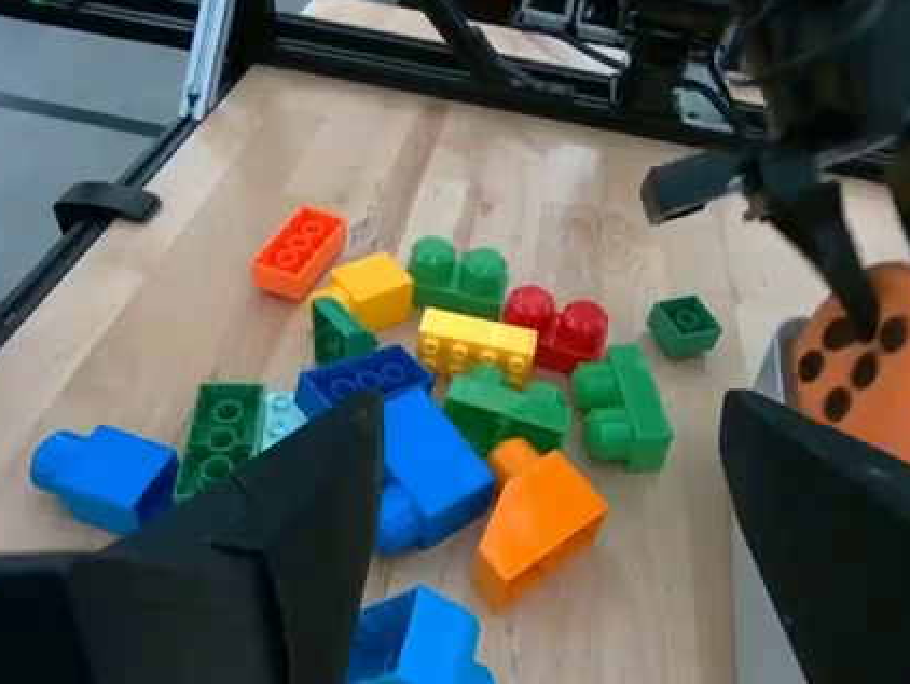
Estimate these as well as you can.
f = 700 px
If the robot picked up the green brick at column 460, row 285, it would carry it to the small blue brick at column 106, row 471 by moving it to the left in the frame.
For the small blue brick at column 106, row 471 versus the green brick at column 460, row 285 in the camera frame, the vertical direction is down.
